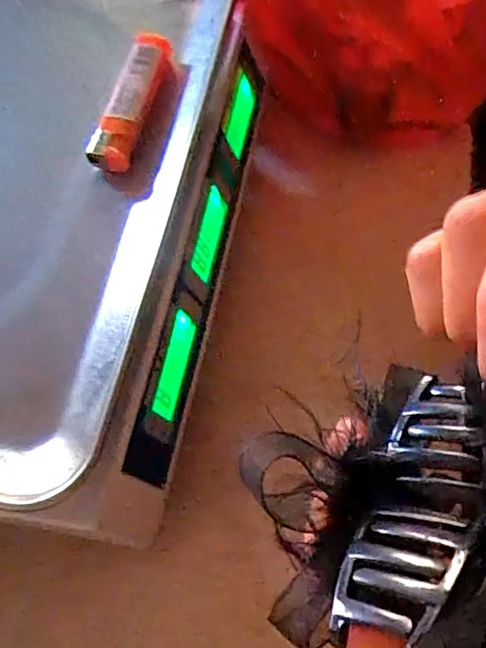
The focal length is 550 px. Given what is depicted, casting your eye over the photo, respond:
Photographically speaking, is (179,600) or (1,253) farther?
(1,253)

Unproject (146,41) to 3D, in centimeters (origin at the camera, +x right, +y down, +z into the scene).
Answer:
(-4.8, -14.3, 29.3)

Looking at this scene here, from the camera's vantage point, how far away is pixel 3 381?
0.659m

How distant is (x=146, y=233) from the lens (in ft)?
0.839

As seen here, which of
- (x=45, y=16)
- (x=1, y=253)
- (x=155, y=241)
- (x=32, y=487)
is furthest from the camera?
(x=1, y=253)

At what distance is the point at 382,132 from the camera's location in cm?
40.4

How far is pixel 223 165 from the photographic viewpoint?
0.332 m

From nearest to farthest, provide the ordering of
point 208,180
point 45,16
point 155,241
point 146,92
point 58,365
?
point 155,241, point 146,92, point 208,180, point 45,16, point 58,365

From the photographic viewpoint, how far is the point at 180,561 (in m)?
0.289

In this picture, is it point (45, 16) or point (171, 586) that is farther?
point (45, 16)

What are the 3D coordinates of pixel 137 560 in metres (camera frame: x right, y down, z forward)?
(-0.056, 0.127, 0.289)

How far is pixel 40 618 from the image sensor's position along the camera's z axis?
0.921 ft

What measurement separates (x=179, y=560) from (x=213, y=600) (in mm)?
28

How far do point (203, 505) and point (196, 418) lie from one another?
0.162 feet

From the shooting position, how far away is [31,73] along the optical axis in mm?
417

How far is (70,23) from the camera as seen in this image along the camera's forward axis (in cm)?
36.3

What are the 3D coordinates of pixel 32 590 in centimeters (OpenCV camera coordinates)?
(-11.0, 13.9, 28.5)

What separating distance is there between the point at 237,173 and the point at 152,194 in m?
0.101

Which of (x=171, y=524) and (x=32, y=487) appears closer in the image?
(x=32, y=487)

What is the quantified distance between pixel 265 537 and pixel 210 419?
2.88 inches

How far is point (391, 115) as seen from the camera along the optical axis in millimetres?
402

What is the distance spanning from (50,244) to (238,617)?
42.6 centimetres

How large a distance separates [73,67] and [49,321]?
1.001 ft
